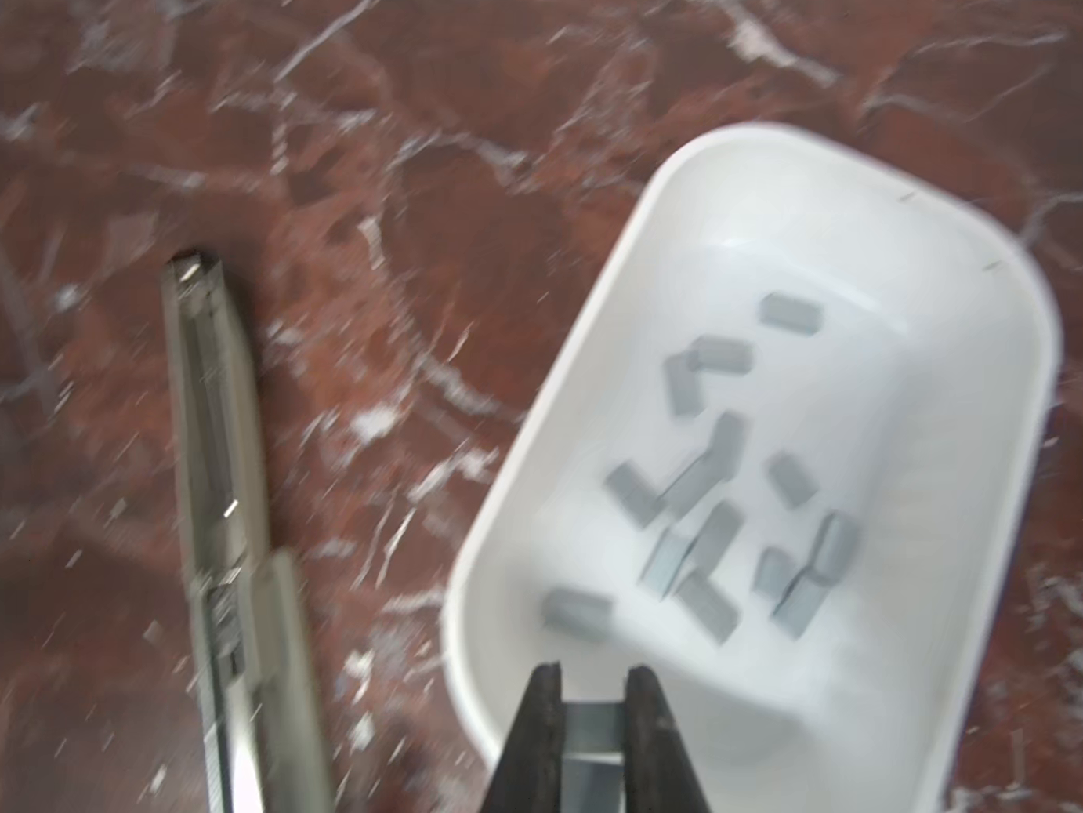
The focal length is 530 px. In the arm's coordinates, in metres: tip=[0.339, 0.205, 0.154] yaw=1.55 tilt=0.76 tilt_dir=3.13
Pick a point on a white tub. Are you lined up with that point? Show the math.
White tub: pixel (749, 137)
Where the gripper would land, going straight down: (580, 690)
Error right in the picture ≈ 0.068 m
Error up in the picture ≈ 0.175 m
Picture right, in the arm's axes = (cos(yaw), sin(yaw)) = (cos(1.55), sin(1.55)) = (0.021, 1.000)
Picture up, in the arm's axes = (-sin(yaw), cos(yaw)) = (-1.000, 0.021)
Move = error right * picture right + error up * picture up = 0.068 * (0.021, 1.000) + 0.175 * (-1.000, 0.021) = (-0.174, 0.072) m
Goal = tip + move = (0.339, 0.205) + (-0.174, 0.072) = (0.165, 0.277) m
Distance to move = sqrt((-0.174)^2 + 0.072^2) = 0.188 m
Lined up (within 0.02 m)? 0.188 >= 0.02, so no
